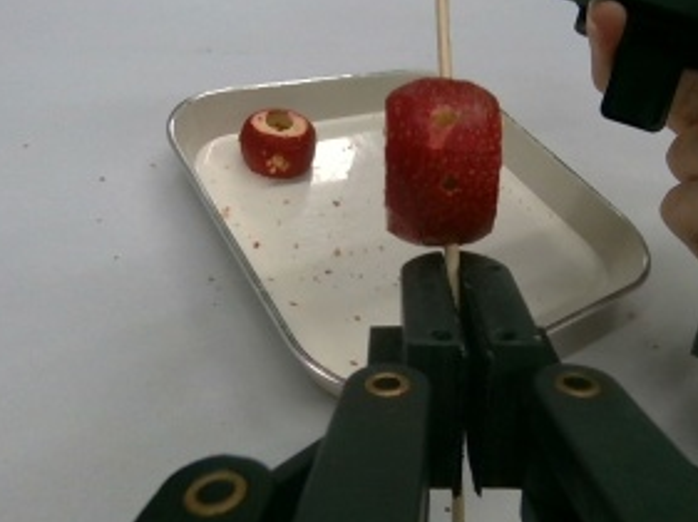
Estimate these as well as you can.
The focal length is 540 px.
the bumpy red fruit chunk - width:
2 centimeters
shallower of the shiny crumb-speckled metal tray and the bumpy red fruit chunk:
the bumpy red fruit chunk
